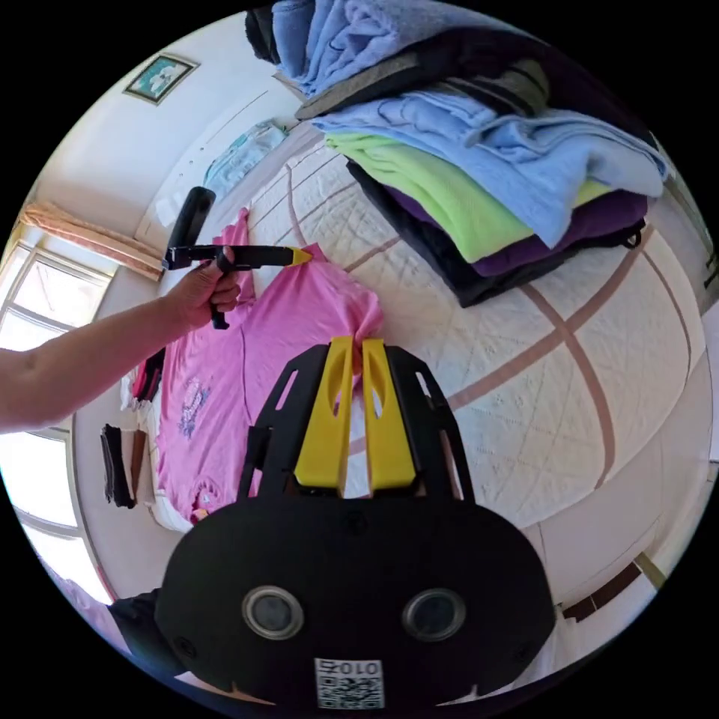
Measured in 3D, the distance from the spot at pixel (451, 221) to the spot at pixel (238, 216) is 69.5 cm.
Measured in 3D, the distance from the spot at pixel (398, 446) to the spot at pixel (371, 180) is 31.7 cm.
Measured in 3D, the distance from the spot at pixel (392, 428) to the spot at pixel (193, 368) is 49.4 cm.
